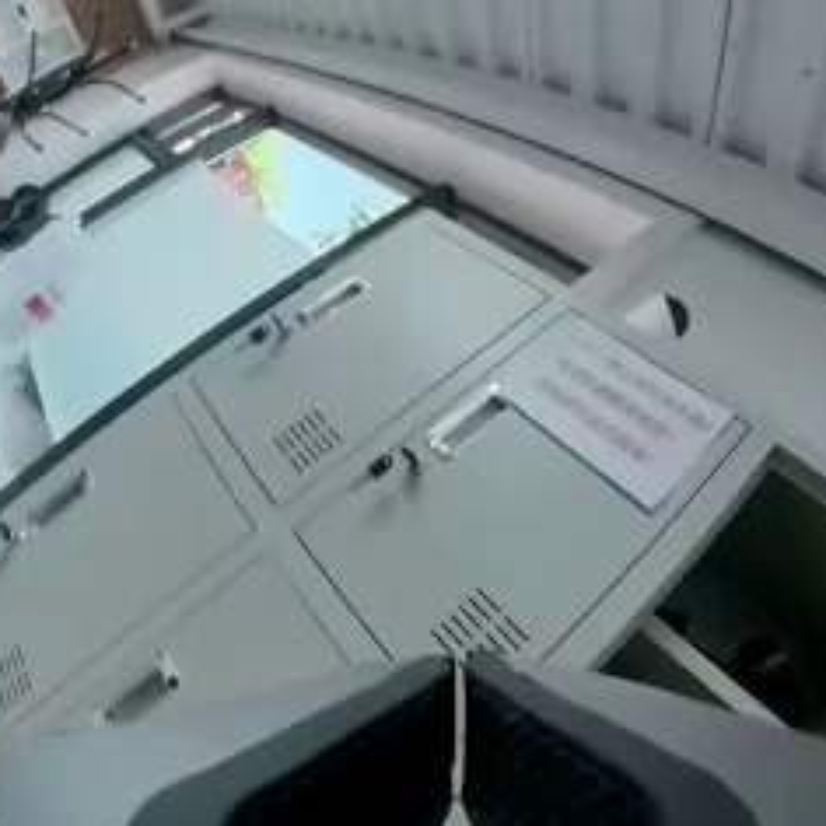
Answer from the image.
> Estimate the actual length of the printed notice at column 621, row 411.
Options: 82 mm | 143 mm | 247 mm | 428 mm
247 mm
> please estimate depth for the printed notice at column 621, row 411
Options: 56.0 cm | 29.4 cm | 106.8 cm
56.0 cm
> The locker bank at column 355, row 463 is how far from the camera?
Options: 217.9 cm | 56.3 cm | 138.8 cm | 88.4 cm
56.3 cm
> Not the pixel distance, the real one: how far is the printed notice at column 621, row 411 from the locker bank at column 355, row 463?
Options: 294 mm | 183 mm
294 mm
